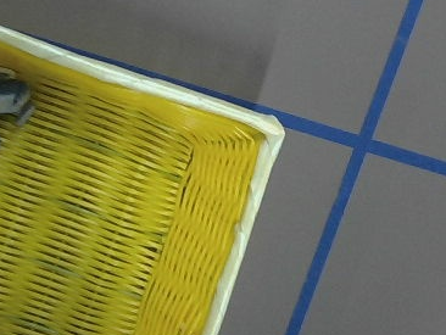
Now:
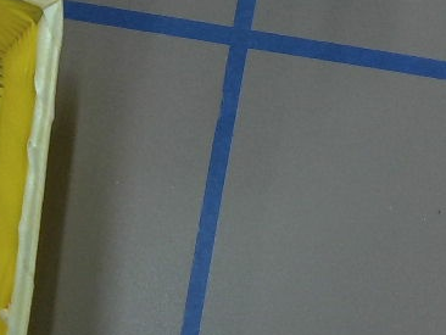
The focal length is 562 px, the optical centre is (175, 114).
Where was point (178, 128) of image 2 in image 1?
[304, 205]
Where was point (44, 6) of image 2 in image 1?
[270, 135]
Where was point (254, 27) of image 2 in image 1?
[374, 137]
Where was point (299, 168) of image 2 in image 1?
[384, 244]
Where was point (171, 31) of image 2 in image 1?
[312, 132]
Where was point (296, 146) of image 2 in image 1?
[386, 228]
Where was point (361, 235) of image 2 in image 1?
[418, 297]
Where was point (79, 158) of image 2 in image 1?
hidden
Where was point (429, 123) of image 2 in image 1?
out of view
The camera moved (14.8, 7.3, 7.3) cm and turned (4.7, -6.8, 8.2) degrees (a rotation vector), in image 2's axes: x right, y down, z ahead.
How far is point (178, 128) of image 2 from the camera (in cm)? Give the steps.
Match in image 1: (304, 205)
Lens distortion: small
With the camera's turn undone = (304, 205) rotated by (-4.7, 6.8, -8.2) degrees = (395, 232)
Shift in x = 395 − 178 = 217 px
Pixels from centre = 395 − 175 = 220 px
Depth = (focal length × move right − pixels from centre × move ahead) / shift = (562 × 14.8 − 220 × 7.3) / 217 = (8317.6 − 1606) / 217 = 6711.6 / 217 = 30.9 cm
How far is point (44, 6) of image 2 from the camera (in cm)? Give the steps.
Match in image 1: (270, 135)
Lens distortion: small
With the camera's turn undone = (270, 135) rotated by (-4.7, 6.8, -8.2) degrees = (346, 163)
Shift in x = 346 − 44 = 302 px
Pixels from centre = 346 − 175 = 171 px
Depth = (focal length × move right − pixels from centre × move ahead) / shift = (562 × 14.8 − 171 × 7.3) / 302 = (8317.6 − 1248.3) / 302 = 7069.3 / 302 = 23.4 cm
